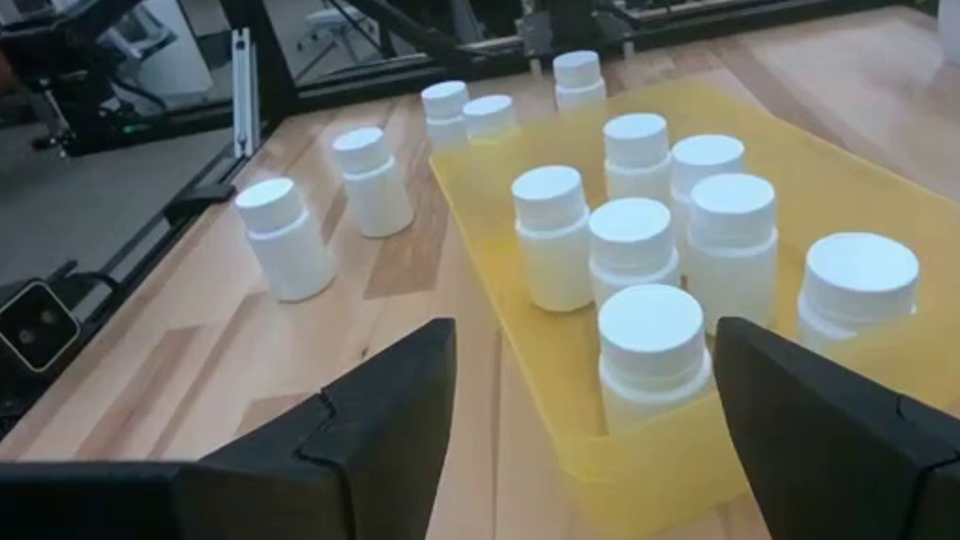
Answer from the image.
[INFO] the bottle at (734, 216) depth value: 10.1in
[INFO] the cap at (636, 132) est. width: 1.3in
[INFO] the yellow basket at (649, 475) distance from the cap at (636, 132): 7.7in
[INFO] nearer of the yellow basket and the cap at (636, 132): The yellow basket
